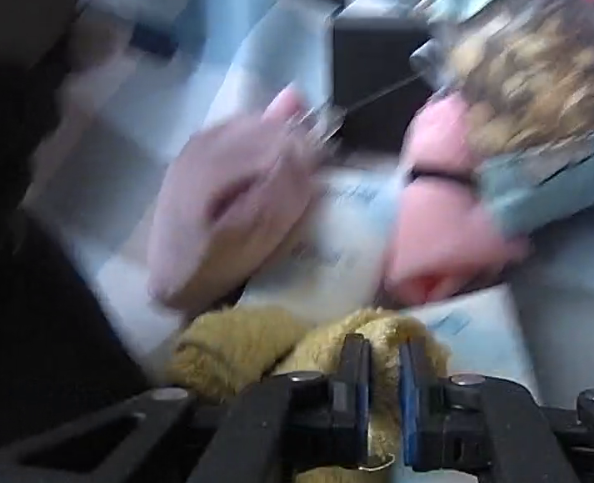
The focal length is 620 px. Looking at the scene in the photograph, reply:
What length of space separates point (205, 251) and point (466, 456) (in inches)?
6.00

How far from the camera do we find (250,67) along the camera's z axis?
0.338 meters

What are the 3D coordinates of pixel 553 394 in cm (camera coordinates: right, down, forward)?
(8.8, 5.5, 20.1)

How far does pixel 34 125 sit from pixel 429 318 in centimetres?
13.8

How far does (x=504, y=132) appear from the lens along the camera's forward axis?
0.208 meters

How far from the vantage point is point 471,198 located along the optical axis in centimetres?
22.1

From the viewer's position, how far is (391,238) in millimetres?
234

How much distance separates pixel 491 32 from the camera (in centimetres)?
21.0

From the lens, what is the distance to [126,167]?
1.110 ft

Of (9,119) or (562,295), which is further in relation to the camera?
(562,295)

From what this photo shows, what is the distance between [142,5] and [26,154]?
0.711 ft

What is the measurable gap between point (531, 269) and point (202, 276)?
0.419 ft

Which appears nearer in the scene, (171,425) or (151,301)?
(171,425)

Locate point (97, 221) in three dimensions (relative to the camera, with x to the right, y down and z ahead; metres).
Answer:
(-0.108, -0.010, 0.324)

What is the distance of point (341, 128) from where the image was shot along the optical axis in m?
0.298

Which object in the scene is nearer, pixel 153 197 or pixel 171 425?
pixel 171 425

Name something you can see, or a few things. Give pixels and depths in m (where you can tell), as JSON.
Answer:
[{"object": "pale pink pouch", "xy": [232, 208], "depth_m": 0.219}, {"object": "yellow plush toy", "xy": [265, 346]}, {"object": "white tissue packet", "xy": [477, 325], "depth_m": 0.199}, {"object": "brighter pink cloth", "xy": [440, 242], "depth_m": 0.218}]

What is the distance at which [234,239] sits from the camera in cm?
22.2
